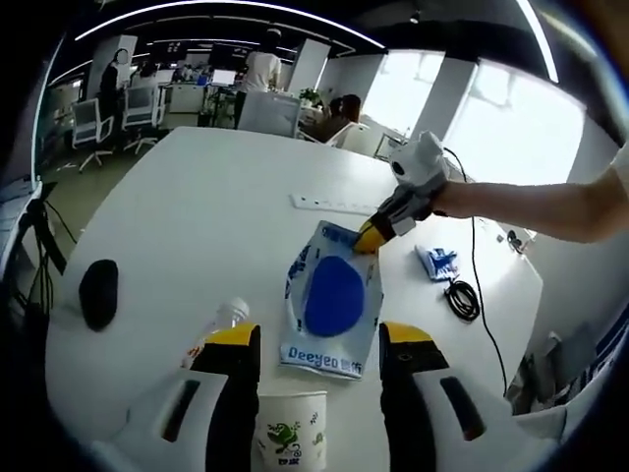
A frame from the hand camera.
From the camera's point of view, is the point at (x=390, y=175) more than 1.7 m away? (Y/N) N
Can you tell me which is farther away, the point at (x=326, y=222) or the flat wipes packet seen at (x=332, y=309)? point at (x=326, y=222)
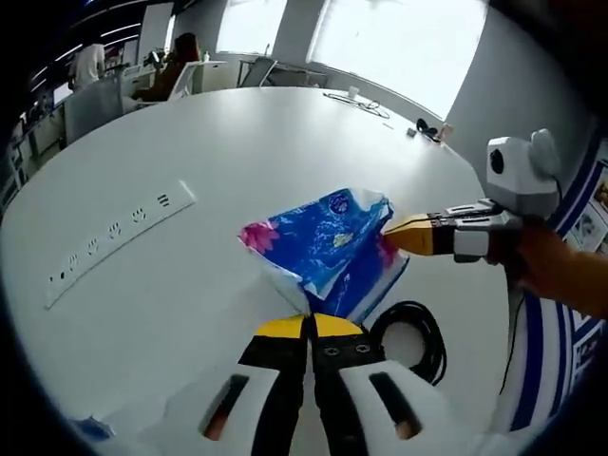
From the camera's point of view, is the blue plastic bag seen at (x=328, y=252) more than 0.4 m away? (Y/N) N
Can you tell me which is farther away, the point at (x=311, y=307) or the round white table seen at (x=237, y=142)? round white table seen at (x=237, y=142)
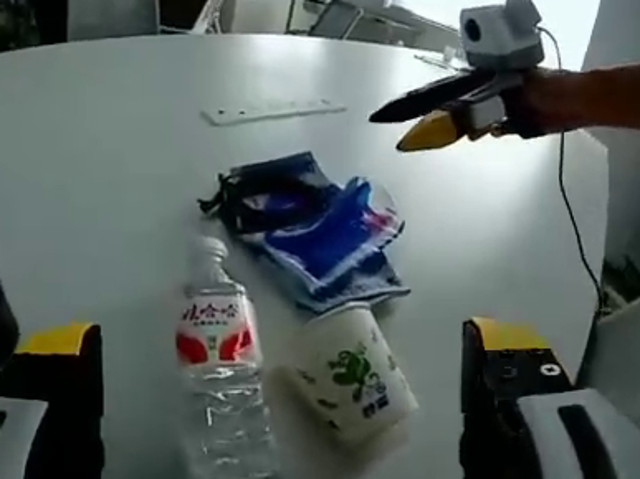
From the camera's point of view, is the white power strip seen at (x=273, y=109) more than 0.8 m away? (Y/N) N
Can you tell me which is farther away, the white table seen at (x=93, y=136) or the blue packet seen at (x=329, y=243)? white table
